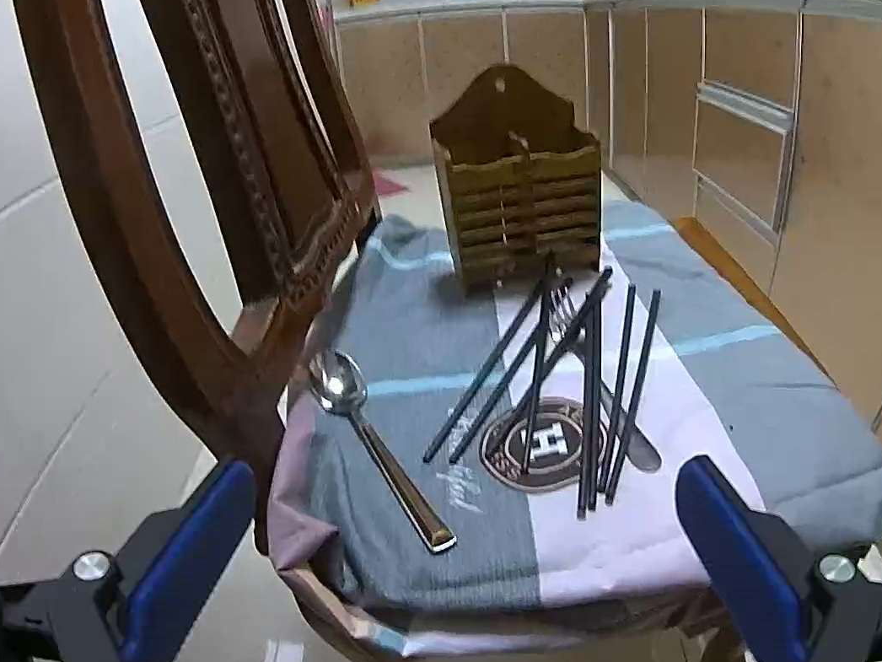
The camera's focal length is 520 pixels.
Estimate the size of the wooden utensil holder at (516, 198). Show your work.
True size ≈ 20.4 cm
Edges: (500, 64), (539, 275)
Size in pixels = √((539 − 500)² + (275 − 64)²) = 215 px
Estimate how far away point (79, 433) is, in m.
0.56
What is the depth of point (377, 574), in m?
0.24
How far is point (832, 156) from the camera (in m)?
0.67
